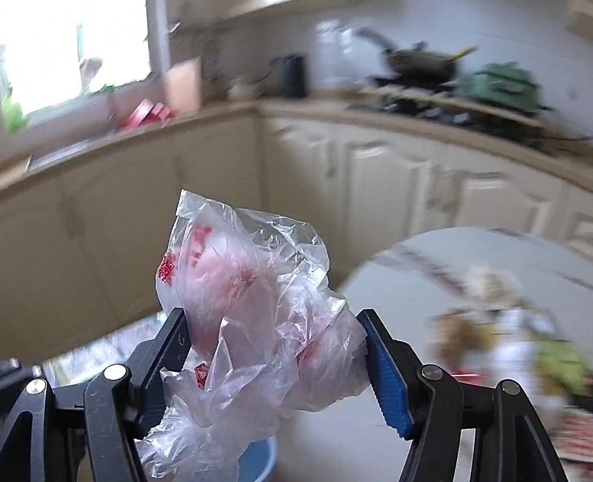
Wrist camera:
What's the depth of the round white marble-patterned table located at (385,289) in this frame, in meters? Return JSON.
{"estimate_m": 0.305}
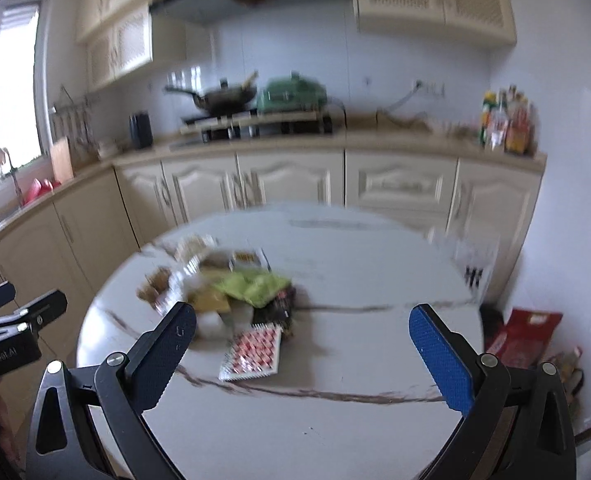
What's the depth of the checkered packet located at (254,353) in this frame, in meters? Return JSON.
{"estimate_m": 0.240}
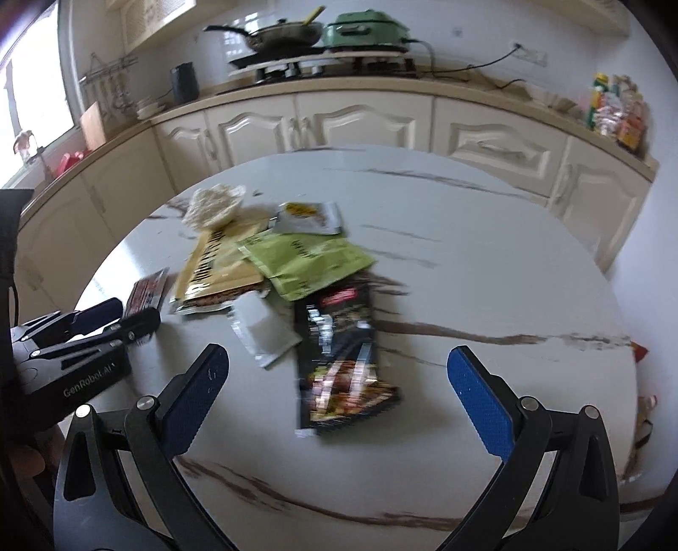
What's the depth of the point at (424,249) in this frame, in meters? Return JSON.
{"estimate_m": 0.207}
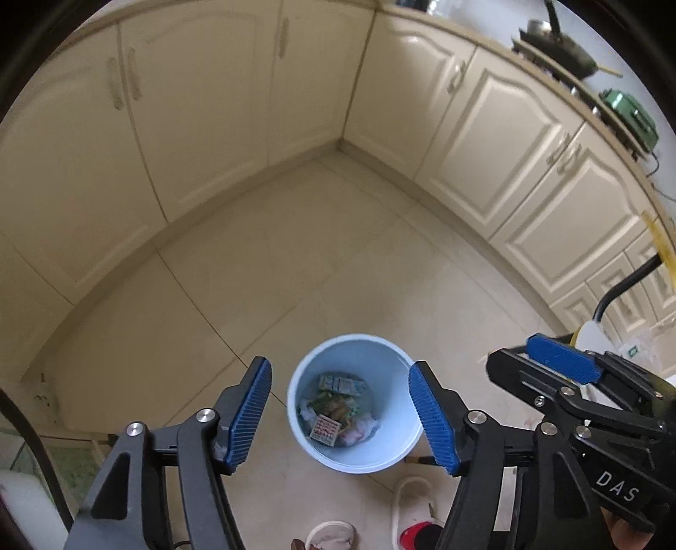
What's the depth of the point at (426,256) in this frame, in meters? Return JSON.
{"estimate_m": 1.002}
